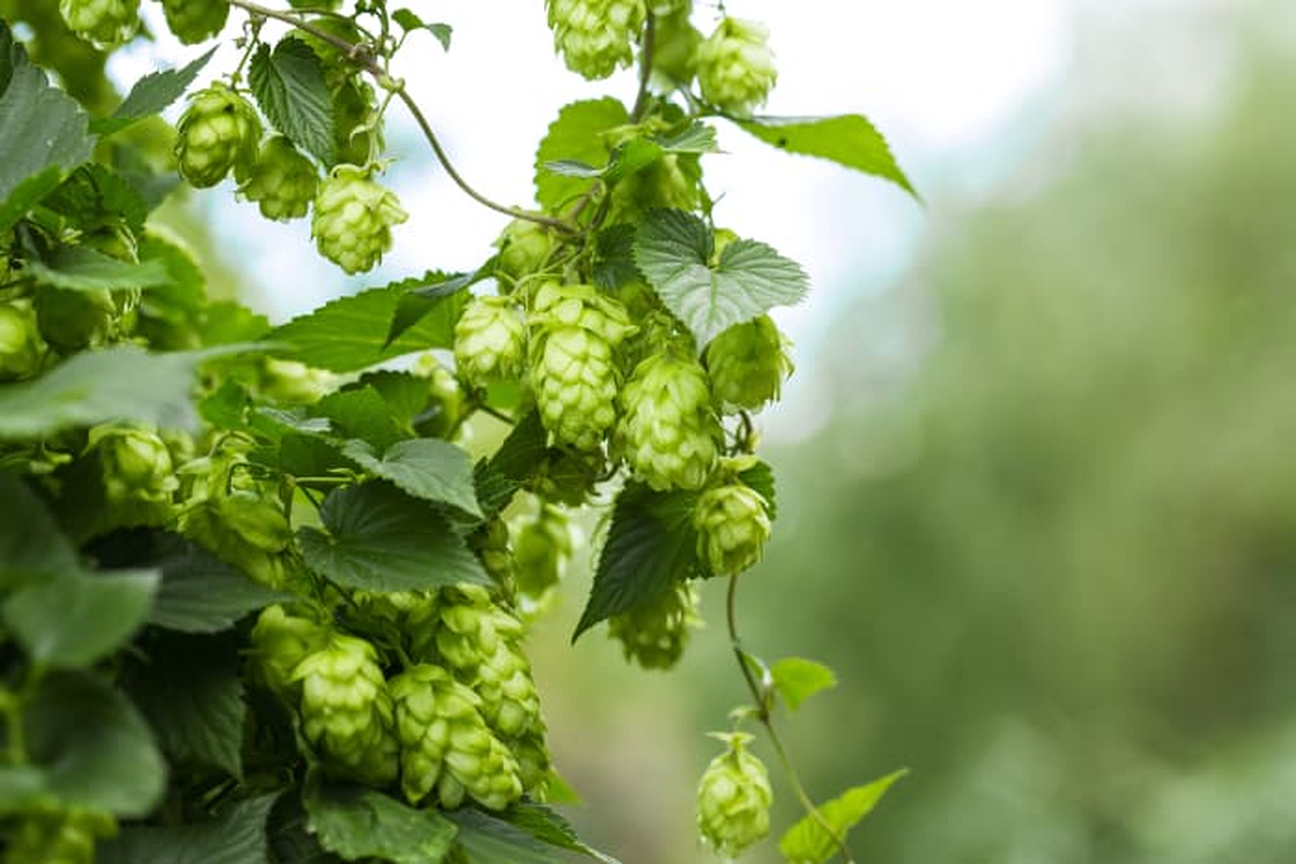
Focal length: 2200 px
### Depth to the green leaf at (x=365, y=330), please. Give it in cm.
69.0 centimetres

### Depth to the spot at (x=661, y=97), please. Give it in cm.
71.0 centimetres

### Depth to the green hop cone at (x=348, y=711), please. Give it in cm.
54.2 centimetres

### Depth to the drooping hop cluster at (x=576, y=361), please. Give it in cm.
58.9 centimetres

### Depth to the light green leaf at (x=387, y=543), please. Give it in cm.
57.2 centimetres

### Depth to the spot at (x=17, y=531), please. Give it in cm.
47.0 centimetres

